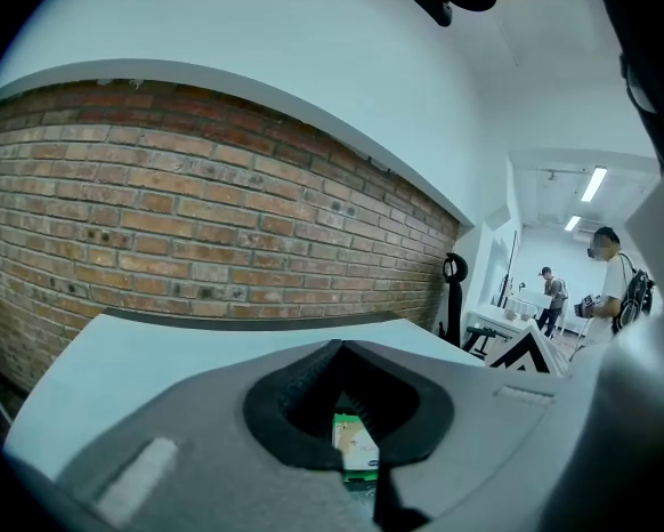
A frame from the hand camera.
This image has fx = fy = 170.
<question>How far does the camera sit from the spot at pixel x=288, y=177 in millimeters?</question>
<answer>498</answer>
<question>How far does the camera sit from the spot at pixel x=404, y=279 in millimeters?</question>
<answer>906</answer>
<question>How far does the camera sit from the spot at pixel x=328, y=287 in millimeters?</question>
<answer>664</answer>
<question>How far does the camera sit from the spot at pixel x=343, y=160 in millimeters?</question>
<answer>574</answer>
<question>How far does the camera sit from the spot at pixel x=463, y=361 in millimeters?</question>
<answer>477</answer>
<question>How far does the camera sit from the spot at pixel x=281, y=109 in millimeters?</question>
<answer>376</answer>
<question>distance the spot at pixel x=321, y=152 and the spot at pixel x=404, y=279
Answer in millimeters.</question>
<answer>746</answer>
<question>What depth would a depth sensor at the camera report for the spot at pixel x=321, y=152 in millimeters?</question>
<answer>526</answer>
